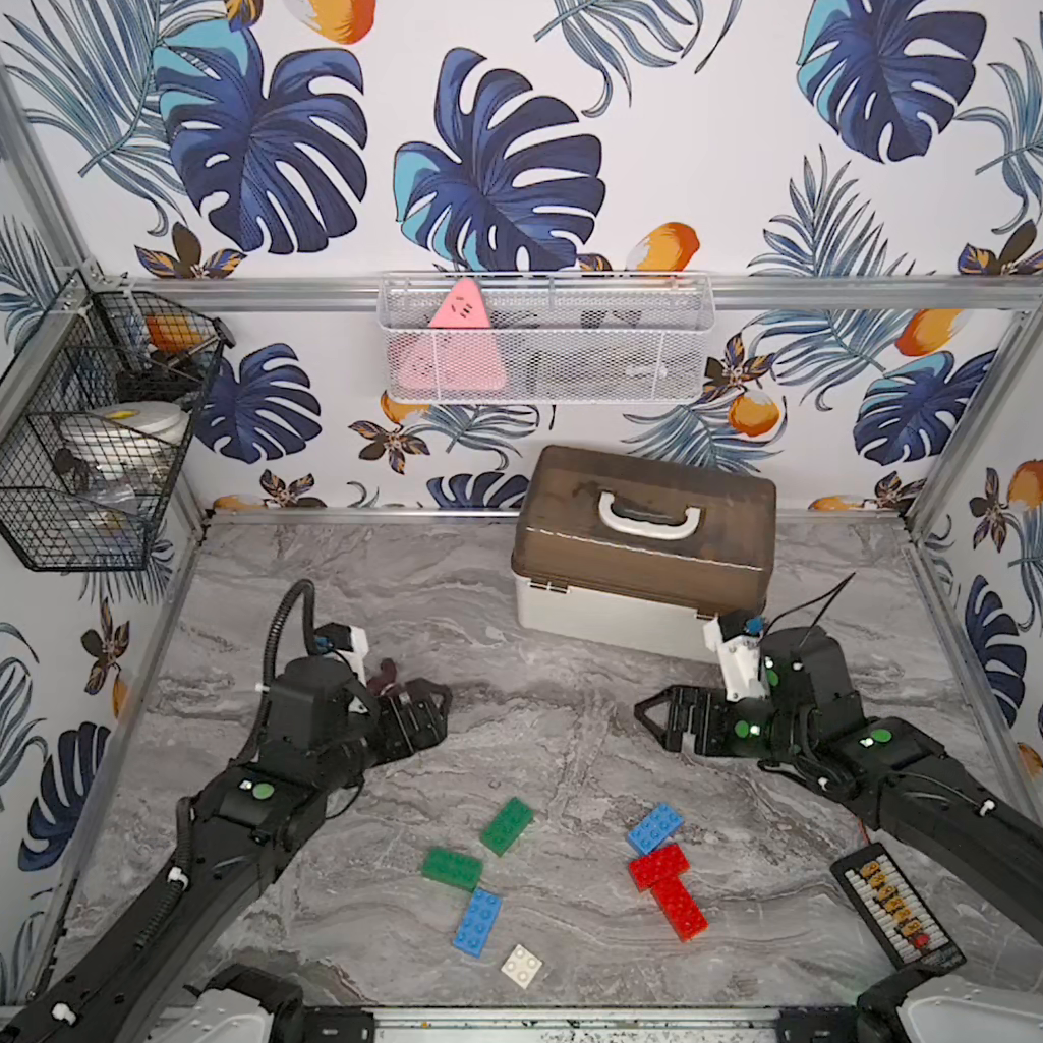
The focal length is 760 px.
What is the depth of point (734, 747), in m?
0.734
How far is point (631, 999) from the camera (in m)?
0.796
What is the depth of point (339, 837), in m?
0.901
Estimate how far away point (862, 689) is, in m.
1.037
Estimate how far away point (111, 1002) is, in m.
0.443
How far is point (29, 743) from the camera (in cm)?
85.9
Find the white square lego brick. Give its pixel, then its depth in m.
(522, 966), 0.801 m
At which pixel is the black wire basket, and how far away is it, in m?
(77, 461), 0.838 m
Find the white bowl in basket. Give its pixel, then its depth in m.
(167, 419), 0.851 m
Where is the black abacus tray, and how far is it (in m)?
(877, 884), 0.850 m
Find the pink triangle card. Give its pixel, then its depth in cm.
(449, 355), 89.0 cm
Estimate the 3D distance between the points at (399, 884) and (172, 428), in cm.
57.6
